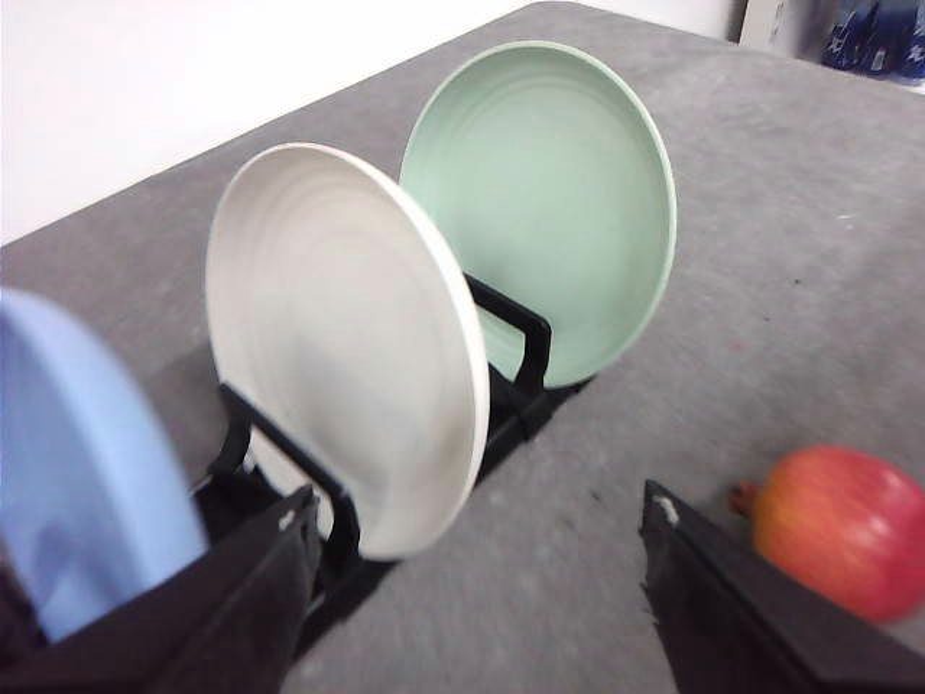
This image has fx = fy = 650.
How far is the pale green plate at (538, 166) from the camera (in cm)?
39.7
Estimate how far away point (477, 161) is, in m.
0.437
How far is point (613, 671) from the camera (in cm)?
31.8
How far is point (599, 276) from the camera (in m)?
0.396
